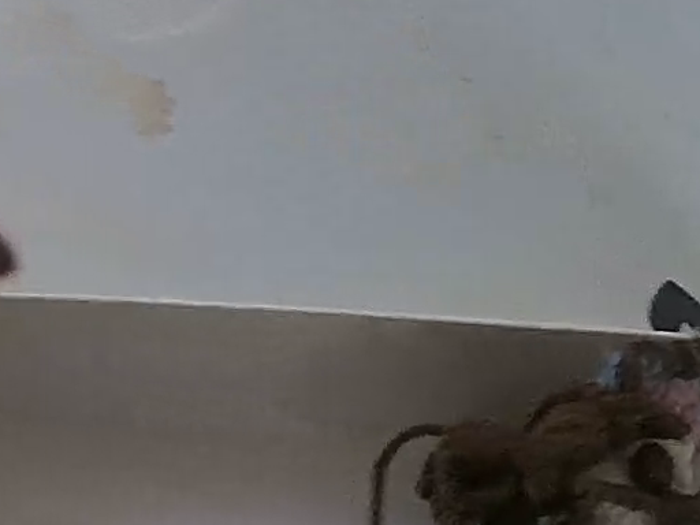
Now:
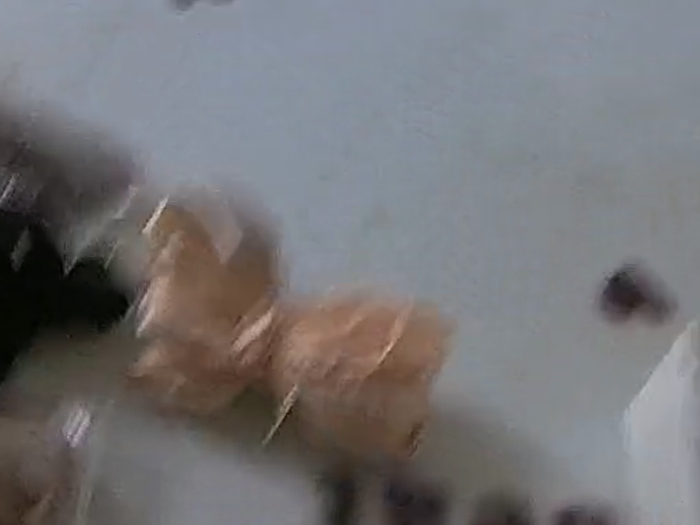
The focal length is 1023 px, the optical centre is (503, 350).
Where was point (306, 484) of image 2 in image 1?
out of view
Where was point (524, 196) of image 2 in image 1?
out of view
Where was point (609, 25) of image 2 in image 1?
out of view
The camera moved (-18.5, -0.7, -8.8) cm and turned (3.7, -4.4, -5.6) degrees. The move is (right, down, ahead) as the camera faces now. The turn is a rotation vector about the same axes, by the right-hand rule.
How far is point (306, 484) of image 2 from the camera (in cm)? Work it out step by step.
Same point in image 1: out of view, so can't triangulate
Depth ≈ 29.2 cm
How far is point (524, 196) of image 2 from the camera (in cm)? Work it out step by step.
Same point in image 1: out of view, so can't triangulate
Depth ≈ 39.4 cm
